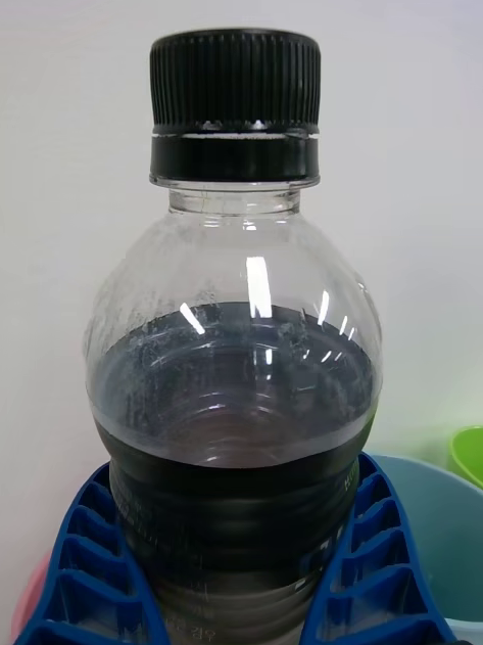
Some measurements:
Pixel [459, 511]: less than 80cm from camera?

Yep

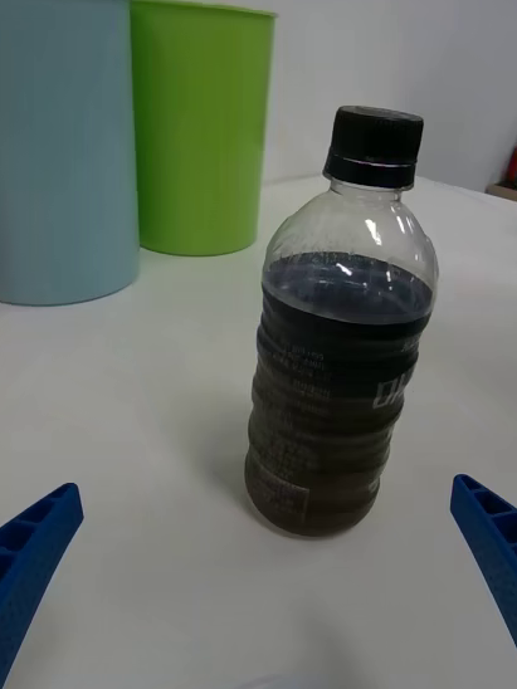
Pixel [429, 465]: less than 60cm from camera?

Yep

